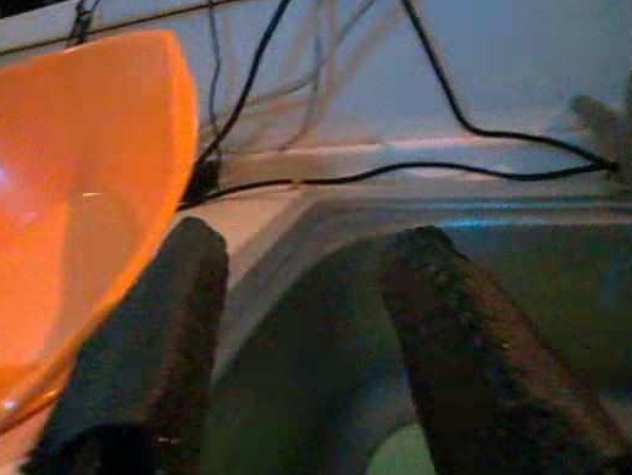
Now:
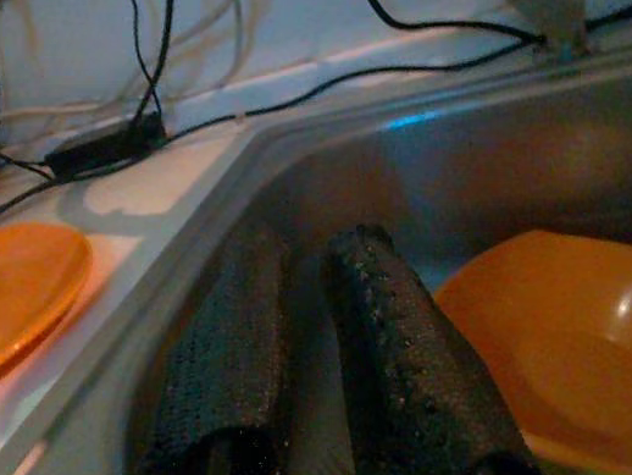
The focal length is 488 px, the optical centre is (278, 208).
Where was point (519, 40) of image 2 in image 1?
[590, 164]
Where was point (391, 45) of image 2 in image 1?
[457, 144]
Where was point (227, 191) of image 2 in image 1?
[275, 260]
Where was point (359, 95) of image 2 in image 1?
[418, 187]
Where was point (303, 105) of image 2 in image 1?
[360, 184]
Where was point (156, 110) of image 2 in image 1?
[215, 160]
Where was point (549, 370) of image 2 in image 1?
out of view
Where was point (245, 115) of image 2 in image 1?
[302, 182]
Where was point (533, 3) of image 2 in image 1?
[614, 136]
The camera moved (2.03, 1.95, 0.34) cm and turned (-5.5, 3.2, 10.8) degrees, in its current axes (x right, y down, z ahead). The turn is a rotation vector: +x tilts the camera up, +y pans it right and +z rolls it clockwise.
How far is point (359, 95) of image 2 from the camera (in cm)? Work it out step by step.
Match in image 1: (418, 187)
Lens distortion: small
Without the rotation = (418, 187) rotated by (5.5, -3.2, -10.8) degrees = (380, 117)
Disparity in y = 117 - 95 = 22 px
Pixels from centre = 117 - 208 = -91 px
Depth = (focal length * move down - pixels from centre * move ahead) / disparity = (488 * 1.95 - (-91) * 0.34) / 22 = (951.6 - (-30.94)) / 22 = 982.54 / 22 = 44.7 cm
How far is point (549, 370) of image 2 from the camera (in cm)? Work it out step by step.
Match in image 1: out of view, so can't triangulate
Depth ≈ 33.4 cm
